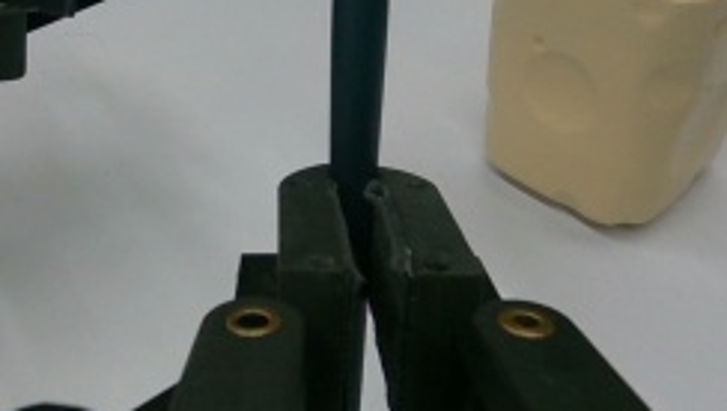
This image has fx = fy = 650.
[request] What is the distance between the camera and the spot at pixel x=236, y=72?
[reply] It's 39.2 centimeters away.
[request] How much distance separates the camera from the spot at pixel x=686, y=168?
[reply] Approximately 26.6 centimeters.
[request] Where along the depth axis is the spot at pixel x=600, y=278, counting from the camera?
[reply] I'd estimate 26.3 centimeters.
